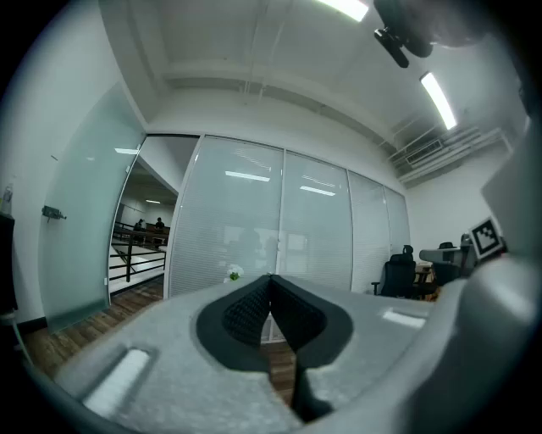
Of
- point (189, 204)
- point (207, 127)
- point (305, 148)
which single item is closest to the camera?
point (189, 204)

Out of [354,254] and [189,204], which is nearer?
[189,204]

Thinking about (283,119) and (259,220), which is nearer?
(259,220)

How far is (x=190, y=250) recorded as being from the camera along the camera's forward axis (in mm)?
1111

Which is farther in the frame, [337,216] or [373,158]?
[373,158]

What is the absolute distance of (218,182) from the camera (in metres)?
1.331

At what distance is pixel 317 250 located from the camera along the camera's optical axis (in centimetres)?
143.6

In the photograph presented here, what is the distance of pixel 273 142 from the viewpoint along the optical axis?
1620 millimetres

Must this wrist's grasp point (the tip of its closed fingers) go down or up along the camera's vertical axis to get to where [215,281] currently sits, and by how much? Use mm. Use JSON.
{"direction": "down", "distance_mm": 623}

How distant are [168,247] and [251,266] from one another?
0.856 m

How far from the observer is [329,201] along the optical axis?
163.8cm

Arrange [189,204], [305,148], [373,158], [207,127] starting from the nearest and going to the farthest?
[189,204], [207,127], [305,148], [373,158]

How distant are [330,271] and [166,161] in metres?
2.937

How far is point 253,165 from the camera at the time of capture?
1.485 metres

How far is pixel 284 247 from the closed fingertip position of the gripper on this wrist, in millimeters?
1283

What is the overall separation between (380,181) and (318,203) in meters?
1.783

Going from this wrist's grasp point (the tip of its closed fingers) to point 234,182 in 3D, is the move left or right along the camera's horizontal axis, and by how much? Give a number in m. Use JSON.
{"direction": "left", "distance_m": 0.430}

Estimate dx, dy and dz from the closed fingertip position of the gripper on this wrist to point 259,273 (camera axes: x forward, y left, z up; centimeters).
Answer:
(112.4, 13.5, -56.6)

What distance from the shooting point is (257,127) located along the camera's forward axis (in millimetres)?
1632

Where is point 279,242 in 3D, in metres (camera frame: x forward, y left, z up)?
(1.343, -0.085, -0.310)

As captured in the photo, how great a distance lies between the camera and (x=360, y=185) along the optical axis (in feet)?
6.242

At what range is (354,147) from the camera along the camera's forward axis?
6.983 feet

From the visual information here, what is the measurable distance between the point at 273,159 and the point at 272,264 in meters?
1.258

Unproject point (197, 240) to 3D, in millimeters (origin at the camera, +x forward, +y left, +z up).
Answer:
(1153, 737, -271)

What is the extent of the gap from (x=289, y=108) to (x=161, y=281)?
3.151 m

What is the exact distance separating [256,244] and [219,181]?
2.598 ft

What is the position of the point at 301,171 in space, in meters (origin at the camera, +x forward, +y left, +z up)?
(1.638, -0.401, 0.555)
